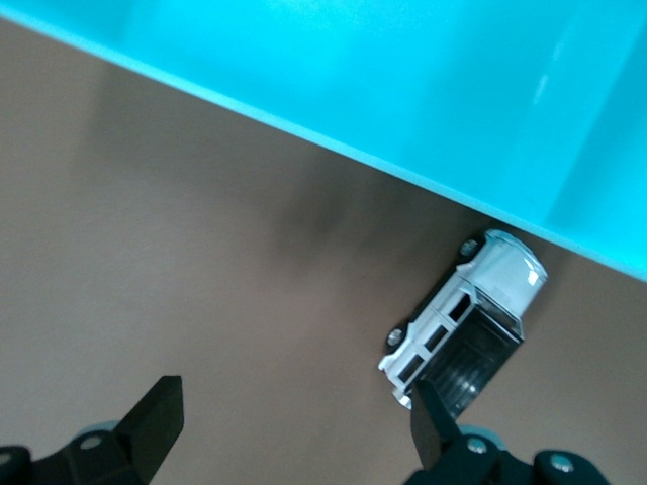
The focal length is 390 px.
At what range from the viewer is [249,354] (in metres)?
0.273

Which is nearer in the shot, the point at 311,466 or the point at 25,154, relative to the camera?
the point at 25,154

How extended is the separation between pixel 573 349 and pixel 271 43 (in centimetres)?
31.0

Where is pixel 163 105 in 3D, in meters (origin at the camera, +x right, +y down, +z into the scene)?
(-0.099, -0.084, 0.236)

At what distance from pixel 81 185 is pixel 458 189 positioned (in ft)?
0.796

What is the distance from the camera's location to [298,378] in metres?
0.280

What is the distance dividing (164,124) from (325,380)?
0.203m

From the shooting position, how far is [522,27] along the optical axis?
24.9cm

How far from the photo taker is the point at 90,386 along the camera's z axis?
265mm

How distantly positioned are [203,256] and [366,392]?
153mm

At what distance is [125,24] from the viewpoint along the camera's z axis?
0.734ft

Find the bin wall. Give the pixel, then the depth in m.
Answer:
[404, 91], 0.249 m

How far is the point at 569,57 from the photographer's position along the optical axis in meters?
0.255

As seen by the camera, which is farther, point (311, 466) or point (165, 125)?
point (311, 466)

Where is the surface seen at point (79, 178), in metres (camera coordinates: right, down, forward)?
(-0.152, -0.041, 0.239)

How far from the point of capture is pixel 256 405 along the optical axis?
281 millimetres

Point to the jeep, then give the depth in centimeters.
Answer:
(465,318), 24.3 centimeters

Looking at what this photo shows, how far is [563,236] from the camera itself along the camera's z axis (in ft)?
0.850
